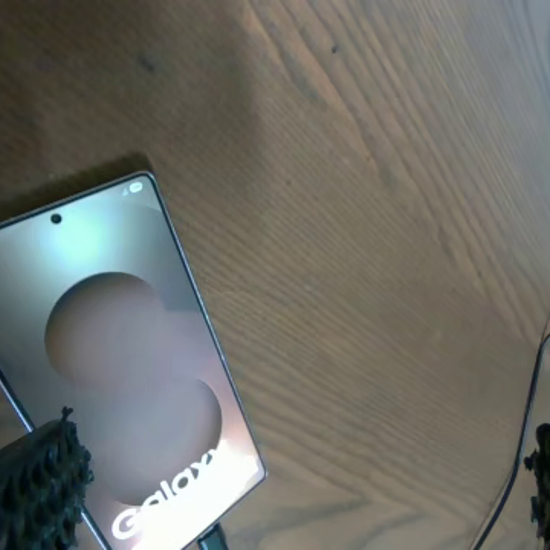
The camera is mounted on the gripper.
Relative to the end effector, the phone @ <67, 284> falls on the left.
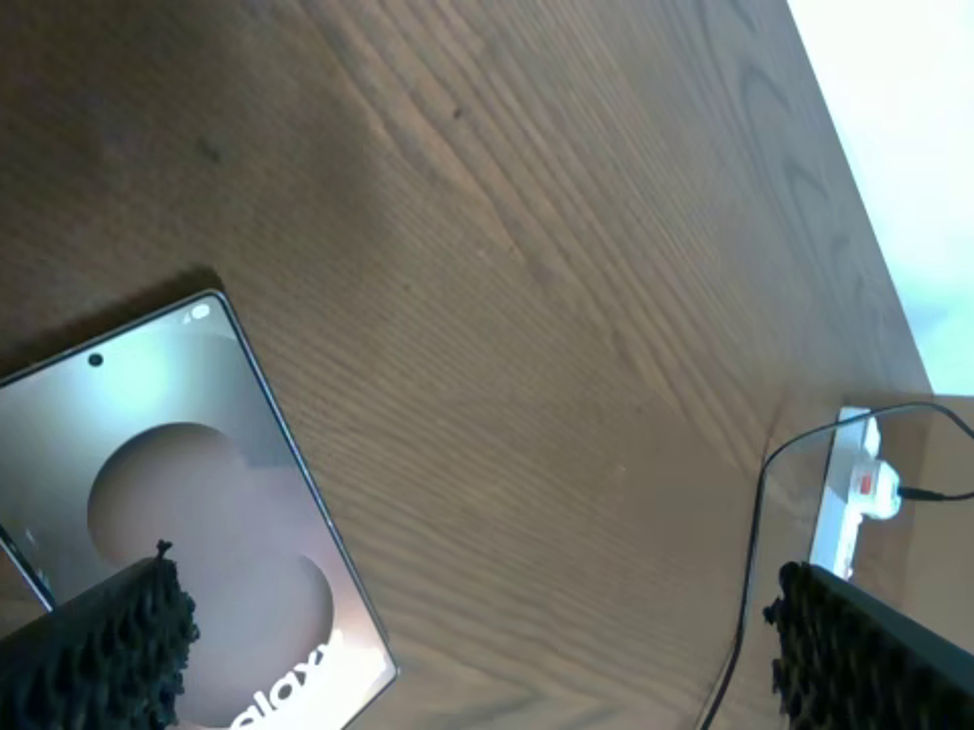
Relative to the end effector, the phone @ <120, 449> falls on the left.
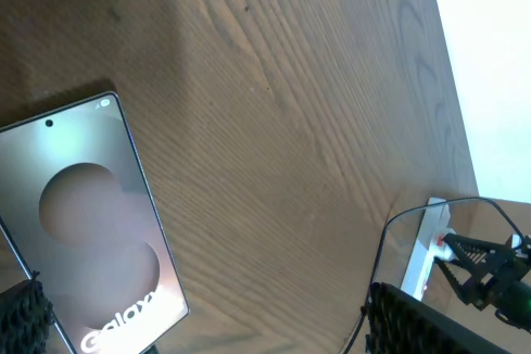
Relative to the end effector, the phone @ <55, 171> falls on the left.
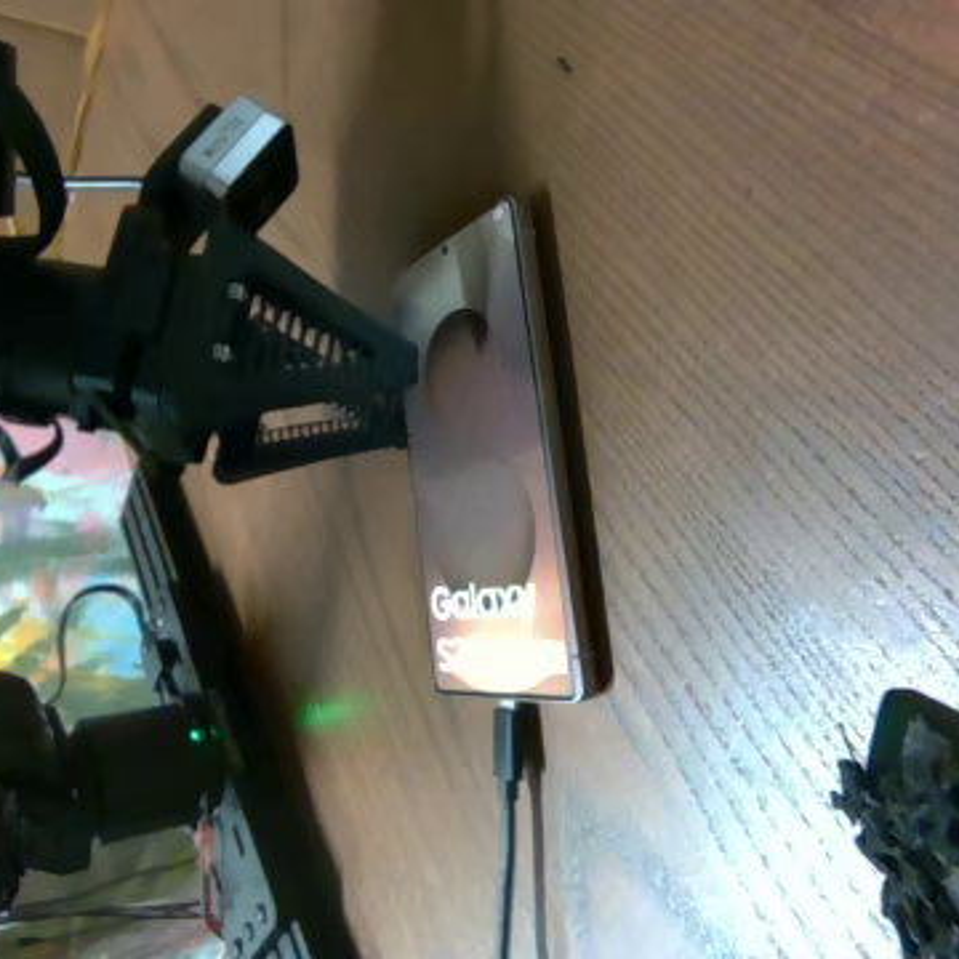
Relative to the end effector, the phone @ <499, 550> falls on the right.
